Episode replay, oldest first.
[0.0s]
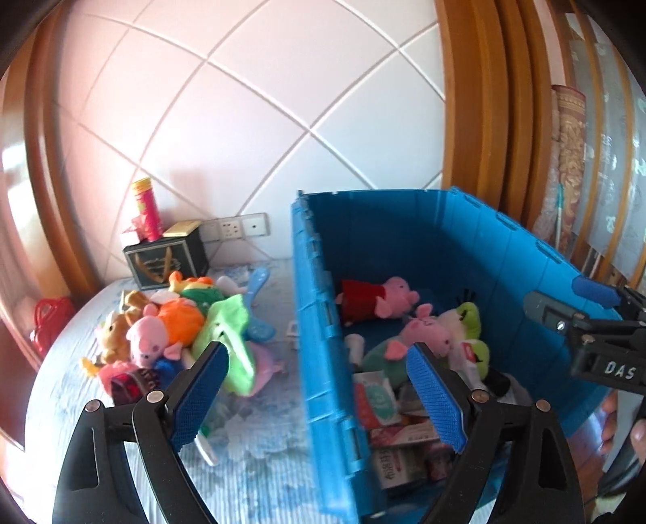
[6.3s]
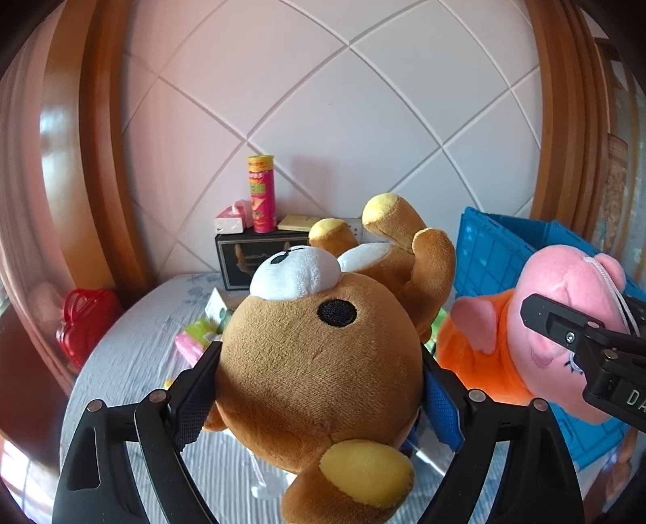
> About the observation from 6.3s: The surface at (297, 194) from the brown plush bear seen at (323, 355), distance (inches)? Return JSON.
{"value_in": 27.2}
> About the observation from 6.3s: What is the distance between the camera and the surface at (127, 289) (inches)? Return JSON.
{"value_in": 28.8}
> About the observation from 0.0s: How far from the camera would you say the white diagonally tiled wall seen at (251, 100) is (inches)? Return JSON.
{"value_in": 23.1}
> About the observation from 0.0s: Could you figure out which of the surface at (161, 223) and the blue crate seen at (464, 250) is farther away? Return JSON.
{"value": "surface at (161, 223)"}
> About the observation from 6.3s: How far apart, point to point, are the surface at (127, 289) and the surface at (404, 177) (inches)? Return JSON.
{"value_in": 41.1}
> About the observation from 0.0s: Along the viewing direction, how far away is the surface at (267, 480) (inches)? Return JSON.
{"value_in": 11.8}
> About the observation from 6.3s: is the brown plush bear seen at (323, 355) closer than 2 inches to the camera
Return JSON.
{"value": false}
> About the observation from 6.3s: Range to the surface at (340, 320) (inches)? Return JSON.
{"value_in": 3.6}
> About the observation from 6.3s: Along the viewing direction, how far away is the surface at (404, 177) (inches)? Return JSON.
{"value_in": 27.2}
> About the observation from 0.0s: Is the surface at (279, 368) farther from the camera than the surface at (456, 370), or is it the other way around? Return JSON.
{"value": "surface at (279, 368)"}
